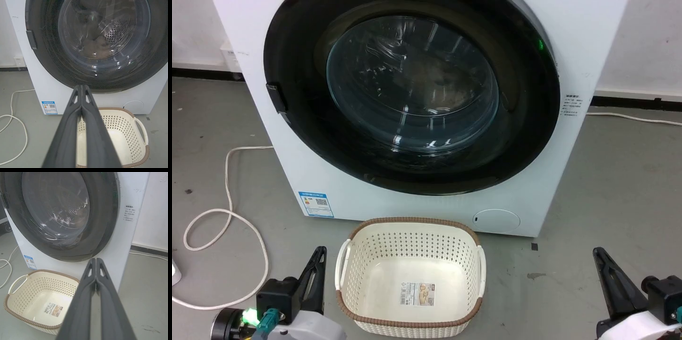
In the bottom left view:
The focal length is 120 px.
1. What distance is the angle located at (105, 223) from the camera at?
34.1 centimeters from the camera.
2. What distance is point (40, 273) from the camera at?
61.2 centimeters from the camera.
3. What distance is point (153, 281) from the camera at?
71.0 centimeters from the camera.
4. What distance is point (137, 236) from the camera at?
90.0 centimeters from the camera.
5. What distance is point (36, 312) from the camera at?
57.9 centimeters from the camera.
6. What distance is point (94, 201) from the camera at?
33.2 centimeters from the camera.
